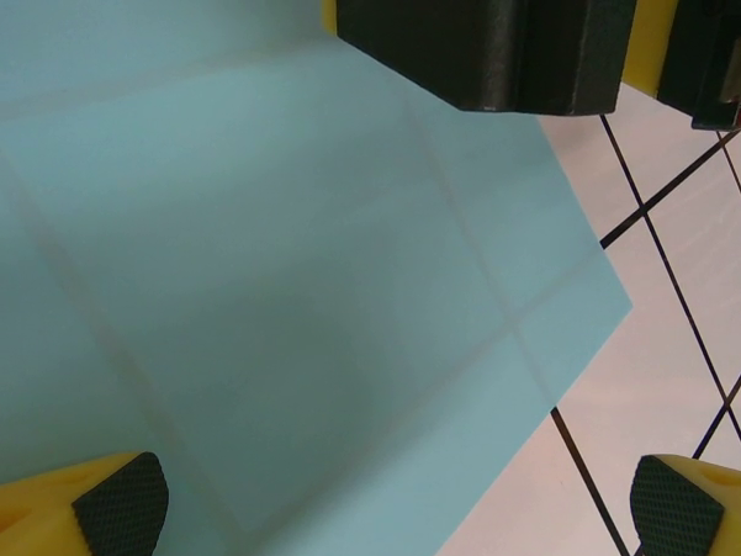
Straight-line range from the fingertips to the sheet at <284, 284>: 53 mm.
